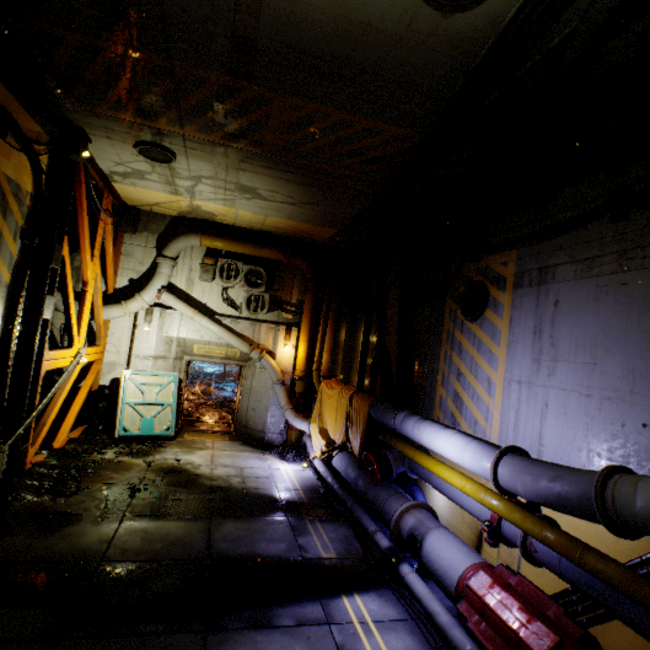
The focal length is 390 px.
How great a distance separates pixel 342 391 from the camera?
36.6 ft

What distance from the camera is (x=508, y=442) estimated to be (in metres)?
6.51

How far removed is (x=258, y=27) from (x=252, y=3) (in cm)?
33

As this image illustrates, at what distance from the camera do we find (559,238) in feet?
19.9

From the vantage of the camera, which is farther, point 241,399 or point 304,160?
point 241,399

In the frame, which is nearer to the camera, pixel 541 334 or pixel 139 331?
pixel 541 334

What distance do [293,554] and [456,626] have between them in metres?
2.74

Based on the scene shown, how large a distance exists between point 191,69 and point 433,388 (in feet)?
24.6

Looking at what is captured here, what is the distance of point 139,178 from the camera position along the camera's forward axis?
398 inches

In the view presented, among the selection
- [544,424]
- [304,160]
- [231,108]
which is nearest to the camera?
[544,424]

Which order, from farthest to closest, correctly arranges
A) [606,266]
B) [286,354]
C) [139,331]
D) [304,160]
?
1. [286,354]
2. [139,331]
3. [304,160]
4. [606,266]

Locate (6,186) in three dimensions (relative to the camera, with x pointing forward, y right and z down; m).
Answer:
(5.83, -4.73, -2.06)

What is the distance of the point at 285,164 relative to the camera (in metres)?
8.23

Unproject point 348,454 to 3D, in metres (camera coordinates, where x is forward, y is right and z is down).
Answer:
(10.45, 0.62, 3.43)

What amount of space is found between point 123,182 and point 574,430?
11.5m

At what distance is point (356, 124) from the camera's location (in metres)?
6.48

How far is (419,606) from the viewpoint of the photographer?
5.58 meters

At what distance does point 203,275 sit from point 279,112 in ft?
24.7

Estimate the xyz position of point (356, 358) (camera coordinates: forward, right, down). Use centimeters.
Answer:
(1395, 113, 117)

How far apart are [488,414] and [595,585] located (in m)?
3.17

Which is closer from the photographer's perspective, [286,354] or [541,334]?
[541,334]

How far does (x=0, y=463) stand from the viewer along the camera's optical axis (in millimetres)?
6546

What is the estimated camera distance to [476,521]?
6975mm
